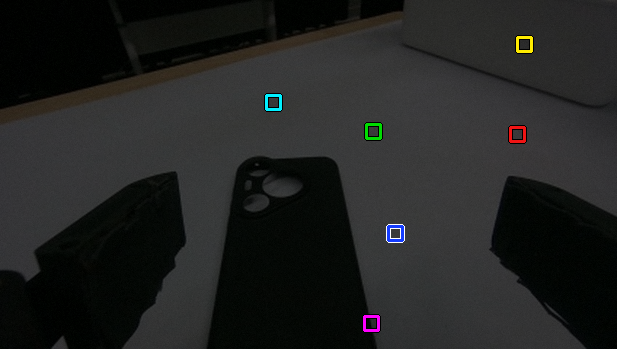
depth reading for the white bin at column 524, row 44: 33.5 centimetres
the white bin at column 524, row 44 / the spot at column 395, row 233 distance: 28.1 centimetres
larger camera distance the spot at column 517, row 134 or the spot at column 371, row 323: the spot at column 517, row 134
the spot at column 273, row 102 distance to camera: 34.2 centimetres
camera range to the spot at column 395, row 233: 20.5 centimetres
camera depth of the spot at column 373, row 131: 29.6 centimetres
